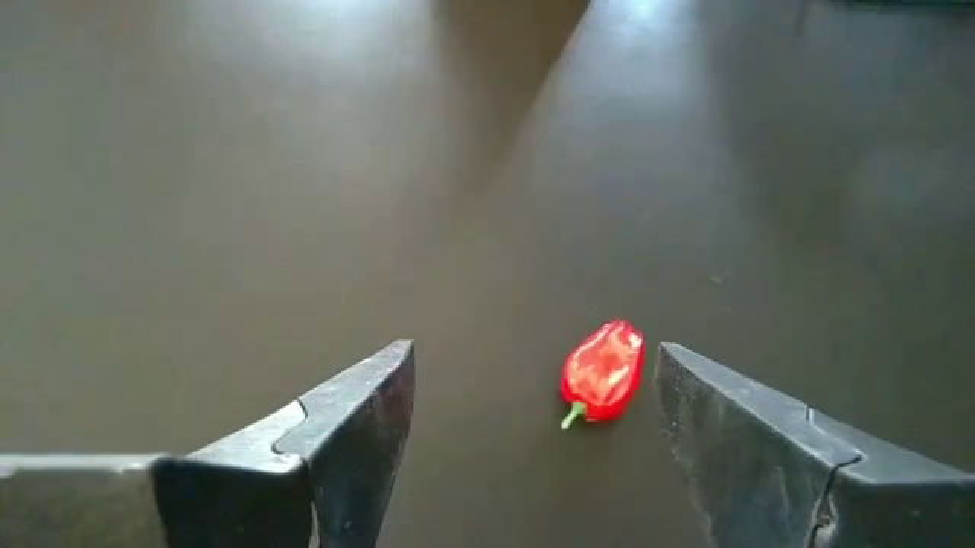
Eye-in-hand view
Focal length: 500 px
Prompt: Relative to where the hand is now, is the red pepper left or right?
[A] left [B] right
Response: [B]

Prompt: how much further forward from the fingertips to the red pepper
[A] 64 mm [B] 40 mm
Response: [A]

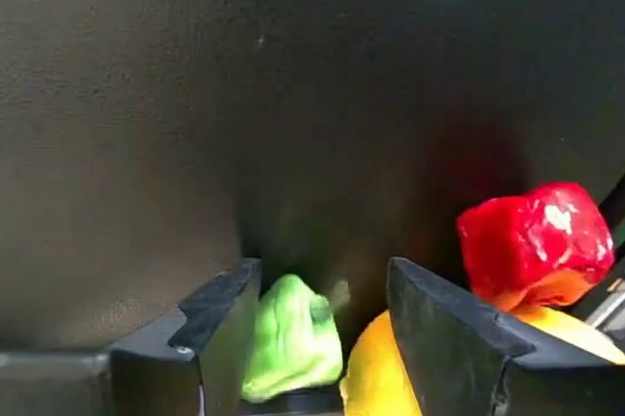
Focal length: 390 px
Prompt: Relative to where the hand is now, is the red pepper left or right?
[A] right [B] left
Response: [A]

